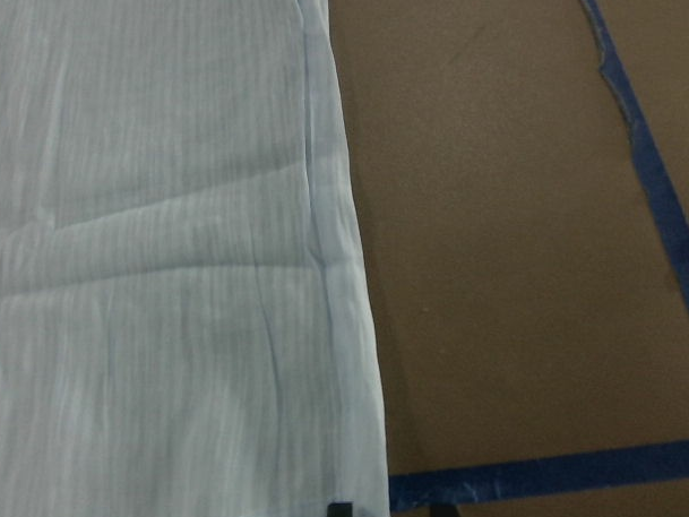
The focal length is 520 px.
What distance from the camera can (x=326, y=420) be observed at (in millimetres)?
169

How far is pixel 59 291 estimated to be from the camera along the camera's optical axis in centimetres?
20.4

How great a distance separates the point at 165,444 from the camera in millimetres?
175

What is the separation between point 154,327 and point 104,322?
0.021 meters

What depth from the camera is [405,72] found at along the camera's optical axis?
0.218m

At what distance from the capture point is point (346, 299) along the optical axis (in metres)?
0.183

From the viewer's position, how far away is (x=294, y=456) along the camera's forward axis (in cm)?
16.7

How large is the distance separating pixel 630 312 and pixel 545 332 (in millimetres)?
27

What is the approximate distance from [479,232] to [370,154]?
53 millimetres

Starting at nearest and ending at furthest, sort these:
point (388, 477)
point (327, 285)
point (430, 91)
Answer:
point (388, 477) < point (327, 285) < point (430, 91)

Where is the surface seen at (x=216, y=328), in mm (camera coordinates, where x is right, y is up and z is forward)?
(-46, -25, 188)

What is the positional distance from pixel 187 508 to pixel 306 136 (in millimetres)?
141

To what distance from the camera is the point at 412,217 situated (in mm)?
193

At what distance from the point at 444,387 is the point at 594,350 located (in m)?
0.049

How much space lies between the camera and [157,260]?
0.202 meters

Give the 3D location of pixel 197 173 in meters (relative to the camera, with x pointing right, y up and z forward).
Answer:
(-0.060, 0.035, 0.215)

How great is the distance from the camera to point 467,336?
173 millimetres

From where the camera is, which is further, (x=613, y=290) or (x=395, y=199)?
(x=395, y=199)

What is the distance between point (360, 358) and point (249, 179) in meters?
0.085

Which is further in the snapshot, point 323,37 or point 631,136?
point 323,37

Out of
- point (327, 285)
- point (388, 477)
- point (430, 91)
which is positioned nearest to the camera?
point (388, 477)

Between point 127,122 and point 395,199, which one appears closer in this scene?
point 395,199

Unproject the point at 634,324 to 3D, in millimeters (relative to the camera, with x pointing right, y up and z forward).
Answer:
(92, -21, 166)
